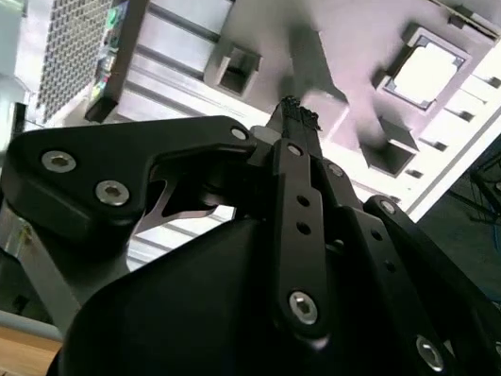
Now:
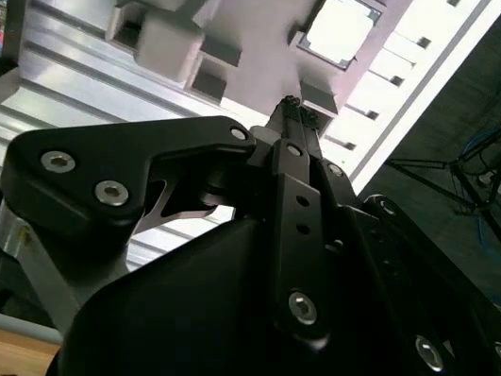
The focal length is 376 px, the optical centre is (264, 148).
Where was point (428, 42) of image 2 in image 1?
[500, 82]
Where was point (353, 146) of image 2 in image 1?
[419, 175]
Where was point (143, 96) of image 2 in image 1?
hidden
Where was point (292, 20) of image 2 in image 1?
[376, 64]
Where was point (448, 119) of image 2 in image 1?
hidden
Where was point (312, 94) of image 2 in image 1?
[390, 130]
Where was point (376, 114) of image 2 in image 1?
[445, 146]
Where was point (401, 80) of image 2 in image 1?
[471, 116]
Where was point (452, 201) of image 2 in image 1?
[469, 208]
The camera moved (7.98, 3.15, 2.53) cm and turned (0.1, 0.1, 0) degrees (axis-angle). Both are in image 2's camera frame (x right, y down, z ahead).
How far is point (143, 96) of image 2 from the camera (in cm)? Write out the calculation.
Match in image 1: hidden, so can't triangulate
Depth by eye ~ 36.2 cm
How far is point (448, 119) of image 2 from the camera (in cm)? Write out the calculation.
Match in image 1: hidden, so can't triangulate
Depth by eye ~ 128.6 cm
